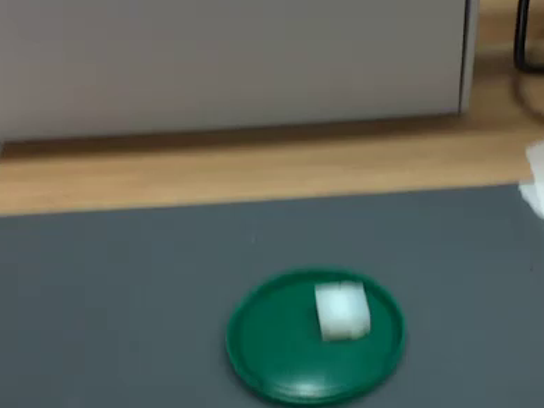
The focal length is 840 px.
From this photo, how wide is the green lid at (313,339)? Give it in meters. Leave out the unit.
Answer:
0.087
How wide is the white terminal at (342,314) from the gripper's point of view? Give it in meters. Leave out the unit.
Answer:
0.026
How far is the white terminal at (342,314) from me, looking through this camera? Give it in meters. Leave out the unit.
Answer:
0.422
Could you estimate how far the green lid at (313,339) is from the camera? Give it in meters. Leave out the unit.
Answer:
0.415
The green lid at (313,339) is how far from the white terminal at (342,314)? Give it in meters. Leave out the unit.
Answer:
0.020
